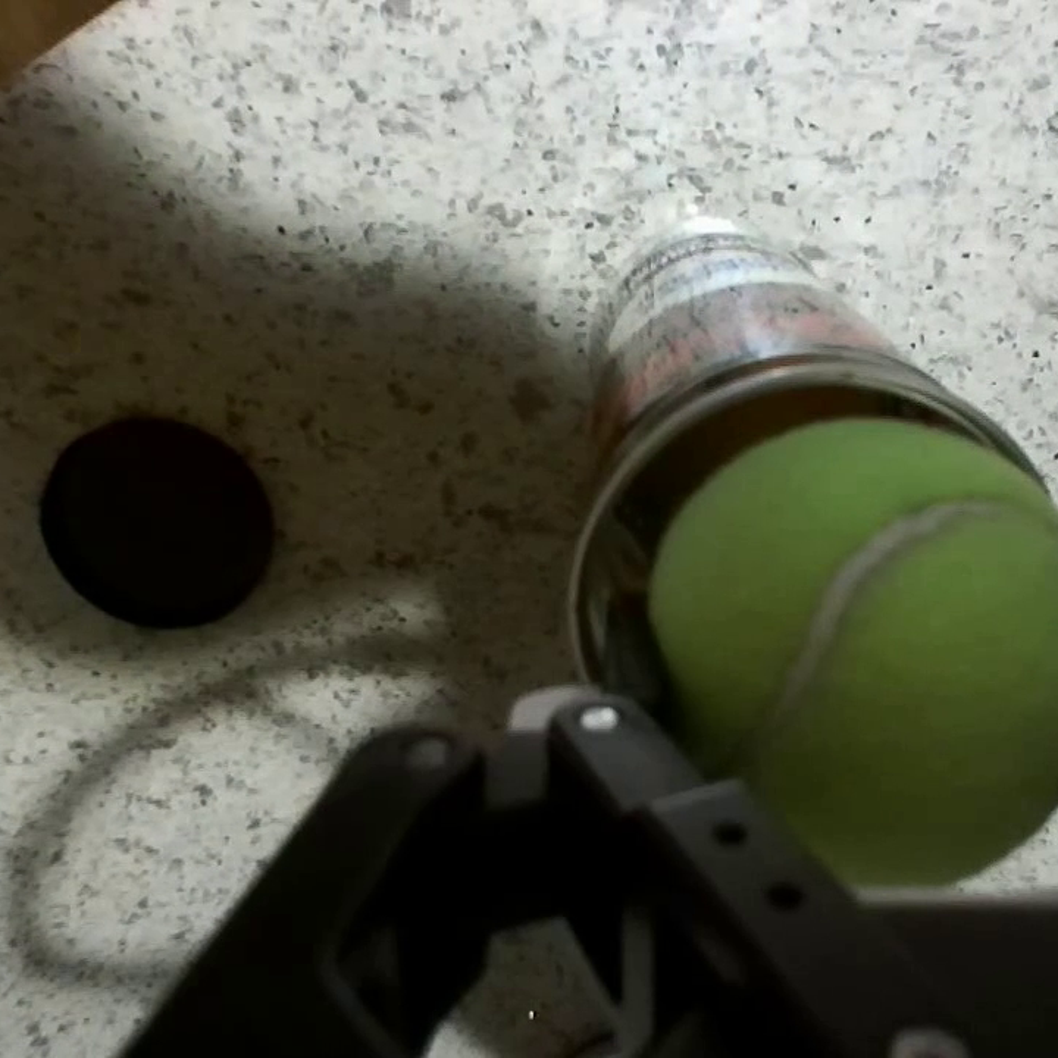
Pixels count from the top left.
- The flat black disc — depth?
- 37.8 cm
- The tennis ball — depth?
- 13.4 cm
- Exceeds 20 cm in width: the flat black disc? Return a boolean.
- false
